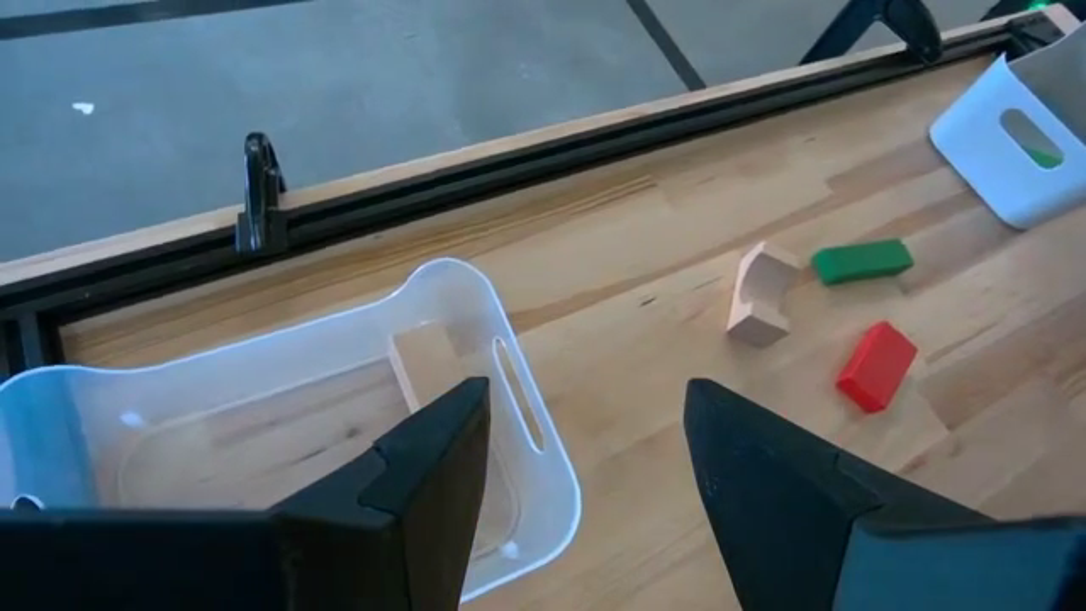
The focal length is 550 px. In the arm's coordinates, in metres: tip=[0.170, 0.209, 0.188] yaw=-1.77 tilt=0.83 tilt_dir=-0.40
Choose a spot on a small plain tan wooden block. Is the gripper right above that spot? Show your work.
Small plain tan wooden block: at (767, 263)
Going straight down, the gripper lands at: (487, 517)
Gap right in the image ≈ 0.180 m
Gap up in the image ≈ 0.162 m
Image right, in the arm's axes = (cos(yaw), sin(yaw)) = (cos(-1.77), sin(-1.77)) = (-0.198, -0.980)
Image up, in the arm's axes = (-sin(yaw), cos(yaw)) = (0.980, -0.198)
Move = gap right × image right + gap up × image up = 0.180 × (-0.198, -0.980) + 0.162 × (0.980, -0.198) = (0.123, -0.208) m
New position = tip + move = (0.170, 0.209) + (0.123, -0.208) = (0.293, 0.001) m
Length of the move = √(0.123² + (-0.208)²) = 0.242 m
Lined up (within 0.02 m)? 0.242 ≥ 0.02, so no
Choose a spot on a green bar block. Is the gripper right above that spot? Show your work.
Green bar block: at (857, 262)
Going straight down, the gripper lands at: (487, 517)
Gap right in the image ≈ 0.264 m
Gap up in the image ≈ 0.180 m
Image right, in the arm's axes = (cos(yaw), sin(yaw)) = (cos(-1.77), sin(-1.77)) = (-0.198, -0.980)
Image up, in the arm's axes = (-sin(yaw), cos(yaw)) = (0.980, -0.198)
Move = gap right × image right + gap up × image up = 0.264 × (-0.198, -0.980) + 0.180 × (0.980, -0.198) = (0.124, -0.294) m
New position = tip + move = (0.170, 0.209) + (0.124, -0.294) = (0.294, -0.085) m
Length of the move = √(0.124² + (-0.294)²) = 0.319 m
Lined up (within 0.02 m)? 0.319 ≥ 0.02, so no
